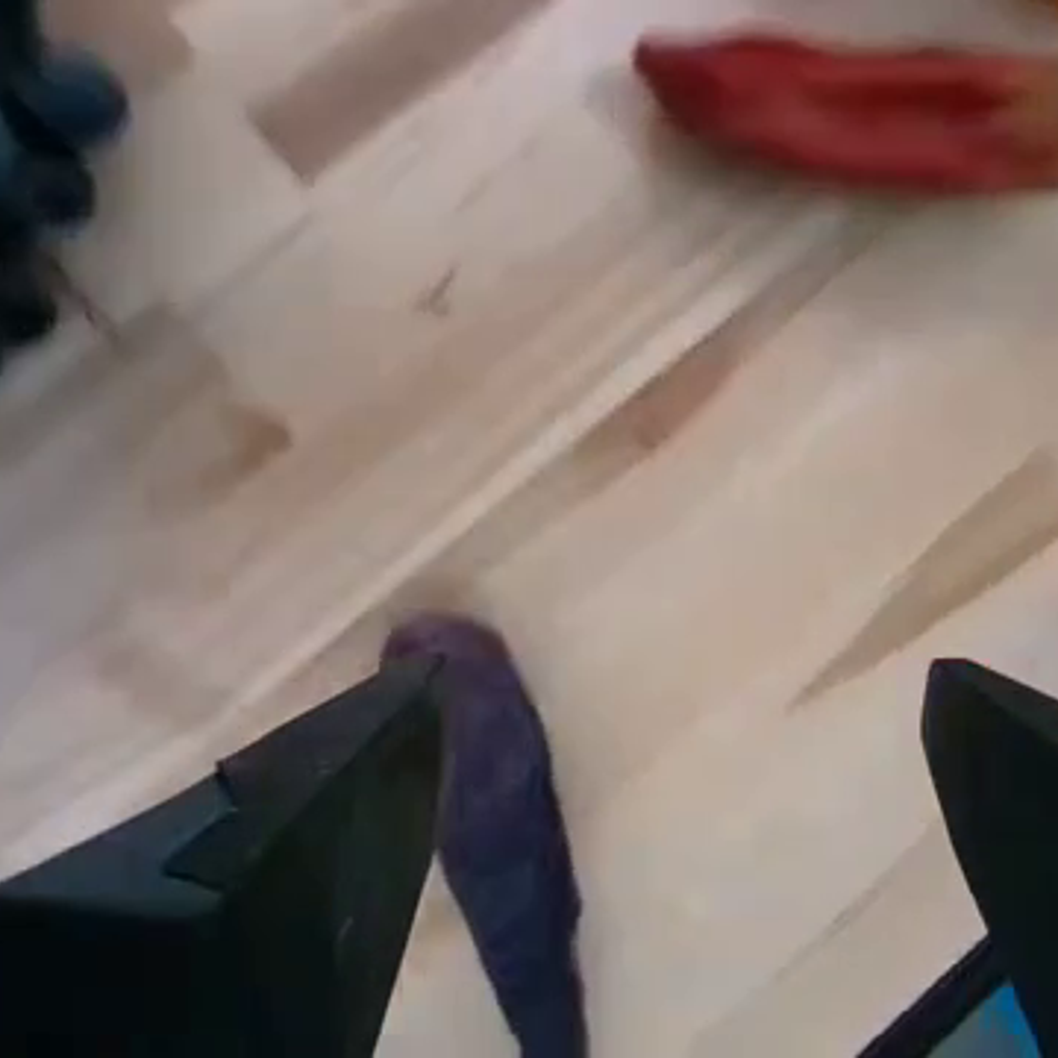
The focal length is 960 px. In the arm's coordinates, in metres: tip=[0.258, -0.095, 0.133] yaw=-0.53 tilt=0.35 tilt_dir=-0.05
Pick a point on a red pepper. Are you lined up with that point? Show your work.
Red pepper: pixel (918, 119)
Spot straight below the gripper: (489, 510)
Error right in the image ≈ 0.103 m
Error up in the image ≈ 0.095 m
Image right, in the arm's axes = (cos(yaw), sin(yaw)) = (cos(-0.53), sin(-0.53)) = (0.863, -0.506)
Image up, in the arm's axes = (-sin(yaw), cos(yaw)) = (0.506, 0.863)
Move = error right * image right + error up * image up = 0.103 * (0.863, -0.506) + 0.095 * (0.506, 0.863) = (0.137, 0.030) m
New position = tip + move = (0.258, -0.095) + (0.137, 0.030) = (0.395, -0.065) m
Length of the move = sqrt(0.137^2 + 0.030^2) = 0.140 m
Lined up (within 0.02 m)? 0.140 >= 0.02, so no
